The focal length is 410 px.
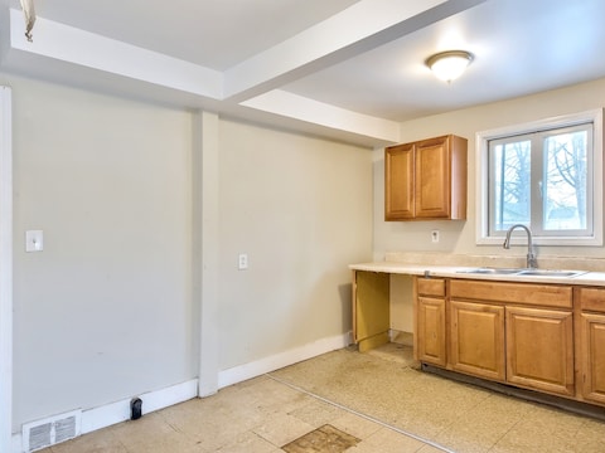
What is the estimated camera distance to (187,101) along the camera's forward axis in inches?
114

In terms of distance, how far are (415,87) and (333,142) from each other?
114 cm

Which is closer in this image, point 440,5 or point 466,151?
point 440,5

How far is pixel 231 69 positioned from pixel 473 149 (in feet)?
7.14

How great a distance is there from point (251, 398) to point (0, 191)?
6.50 ft

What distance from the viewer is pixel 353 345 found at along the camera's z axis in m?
4.15

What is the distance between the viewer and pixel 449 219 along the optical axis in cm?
355

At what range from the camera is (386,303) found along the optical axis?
4.25 meters

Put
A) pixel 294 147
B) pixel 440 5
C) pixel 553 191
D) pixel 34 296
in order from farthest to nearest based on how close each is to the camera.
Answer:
pixel 294 147 → pixel 553 191 → pixel 34 296 → pixel 440 5

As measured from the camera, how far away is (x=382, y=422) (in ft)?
8.25

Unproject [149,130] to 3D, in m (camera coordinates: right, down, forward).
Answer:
(-1.03, -0.66, 2.90)

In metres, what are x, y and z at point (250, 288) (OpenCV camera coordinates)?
(-0.42, 0.51, 3.43)

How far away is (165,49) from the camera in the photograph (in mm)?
2519

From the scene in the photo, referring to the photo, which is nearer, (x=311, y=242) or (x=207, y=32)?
(x=207, y=32)

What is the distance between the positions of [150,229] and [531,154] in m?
3.02

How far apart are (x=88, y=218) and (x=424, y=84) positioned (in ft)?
8.15

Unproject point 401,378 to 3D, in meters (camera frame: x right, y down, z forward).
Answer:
(0.79, 1.20, 3.21)

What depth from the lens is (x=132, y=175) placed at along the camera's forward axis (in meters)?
2.83

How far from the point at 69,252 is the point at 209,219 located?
0.89 m

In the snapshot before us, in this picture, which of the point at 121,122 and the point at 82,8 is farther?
the point at 121,122

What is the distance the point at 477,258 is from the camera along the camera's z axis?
3.52 metres

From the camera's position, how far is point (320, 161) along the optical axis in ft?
13.0

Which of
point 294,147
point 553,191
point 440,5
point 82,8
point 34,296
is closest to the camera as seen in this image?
point 440,5
